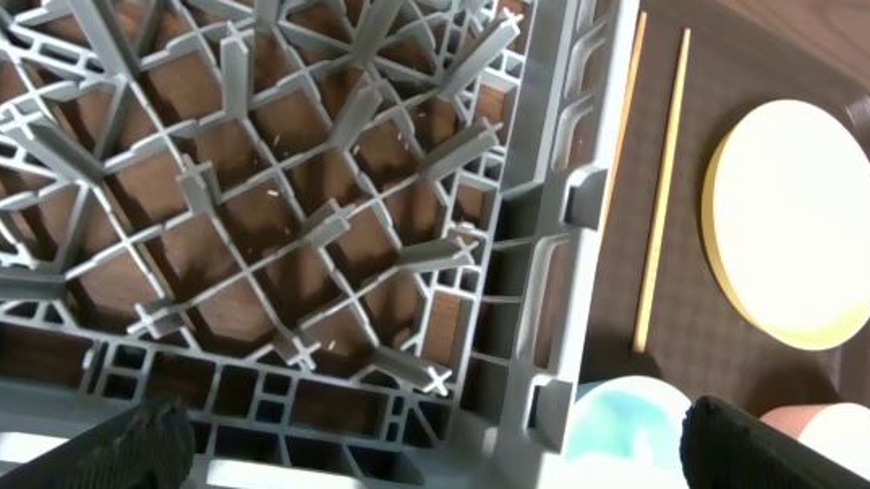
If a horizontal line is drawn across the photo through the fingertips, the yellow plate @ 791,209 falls above it.
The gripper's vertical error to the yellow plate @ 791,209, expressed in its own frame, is 8.5 cm down.
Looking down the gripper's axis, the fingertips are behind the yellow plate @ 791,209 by 30.6 cm.
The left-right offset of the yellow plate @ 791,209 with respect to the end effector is 28.2 cm to the right.
